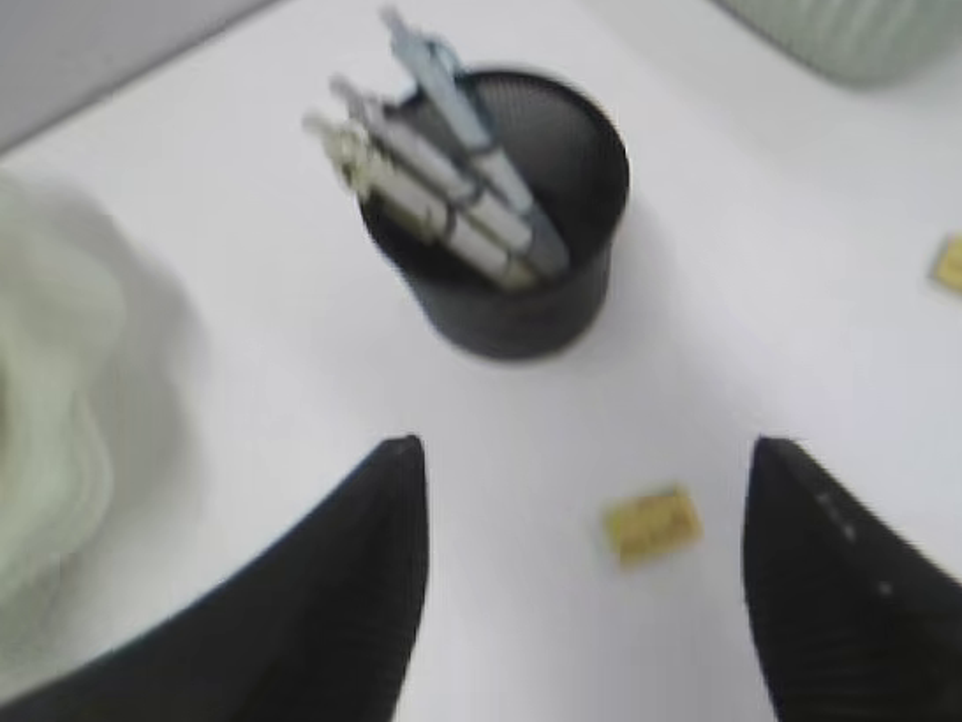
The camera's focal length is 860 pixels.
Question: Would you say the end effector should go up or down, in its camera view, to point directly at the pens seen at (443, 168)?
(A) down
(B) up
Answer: B

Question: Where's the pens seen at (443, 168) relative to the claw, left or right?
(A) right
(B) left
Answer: B

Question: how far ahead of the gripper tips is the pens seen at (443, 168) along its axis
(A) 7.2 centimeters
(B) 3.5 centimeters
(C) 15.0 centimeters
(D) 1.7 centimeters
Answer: C

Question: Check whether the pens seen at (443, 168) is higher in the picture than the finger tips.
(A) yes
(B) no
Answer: A

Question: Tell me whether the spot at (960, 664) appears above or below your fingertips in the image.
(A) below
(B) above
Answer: A

